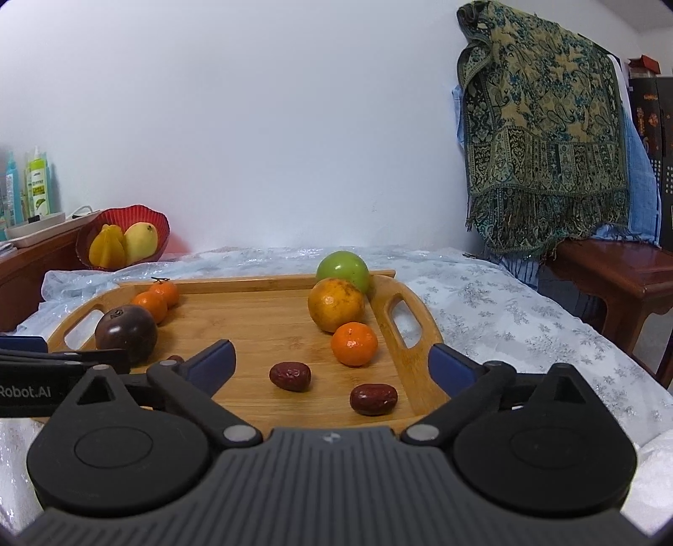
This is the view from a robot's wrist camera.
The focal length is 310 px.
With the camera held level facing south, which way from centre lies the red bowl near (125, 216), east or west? East
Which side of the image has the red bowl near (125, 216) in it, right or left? Left
